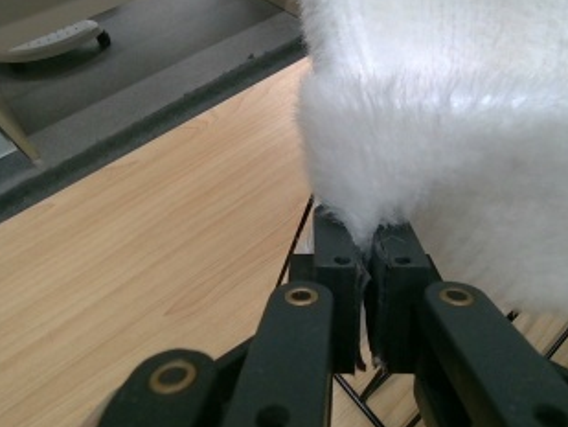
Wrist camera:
Checking: how far is the point at column 269, row 175 from my camera right now?
around 38.1 centimetres
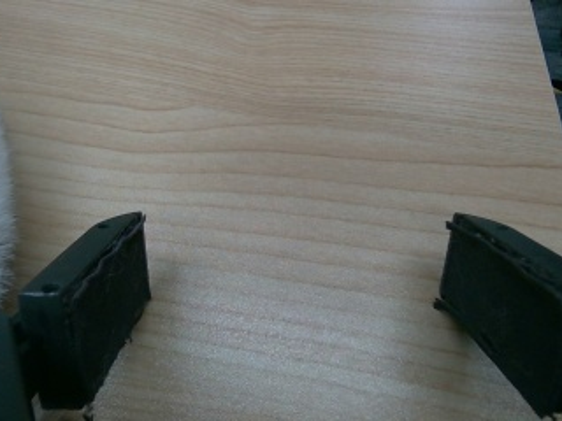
Checking: how far is the point at column 485, row 246 from my camera right now?
around 7.6 centimetres
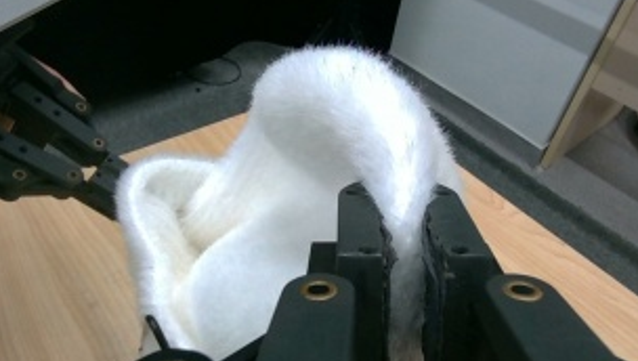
Checking: how far is the point at column 19, row 179 from my camera right now?
around 21.8 centimetres
